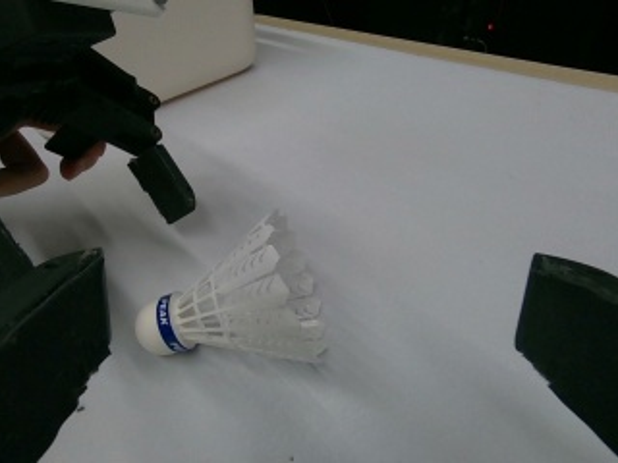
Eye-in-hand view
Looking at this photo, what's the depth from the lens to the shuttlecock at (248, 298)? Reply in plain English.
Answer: From the viewpoint of this photo, the shuttlecock at (248, 298) is 15.3cm away.
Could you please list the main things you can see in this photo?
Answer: Shuttlecock, dark gripper parts, human fingers, pale box-like object
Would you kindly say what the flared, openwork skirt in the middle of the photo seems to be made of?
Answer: It seems to be made of plastic.
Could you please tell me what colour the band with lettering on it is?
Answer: The band is blue.
